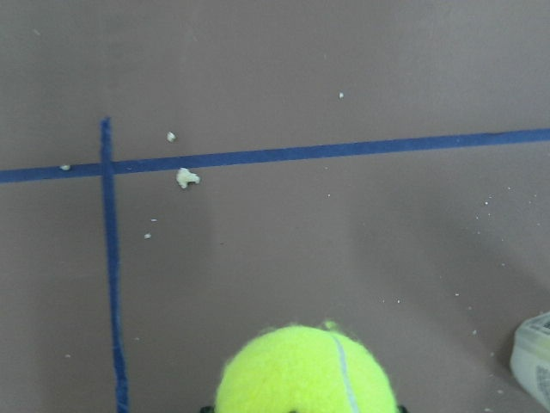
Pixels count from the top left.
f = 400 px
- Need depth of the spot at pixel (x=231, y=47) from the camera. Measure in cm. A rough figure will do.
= 31
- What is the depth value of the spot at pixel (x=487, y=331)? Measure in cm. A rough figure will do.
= 30
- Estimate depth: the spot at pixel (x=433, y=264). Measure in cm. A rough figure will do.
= 31
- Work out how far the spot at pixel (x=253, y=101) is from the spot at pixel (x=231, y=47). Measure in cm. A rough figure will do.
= 5
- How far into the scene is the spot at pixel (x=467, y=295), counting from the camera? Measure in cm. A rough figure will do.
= 31
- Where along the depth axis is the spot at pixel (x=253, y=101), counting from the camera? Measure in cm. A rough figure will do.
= 31
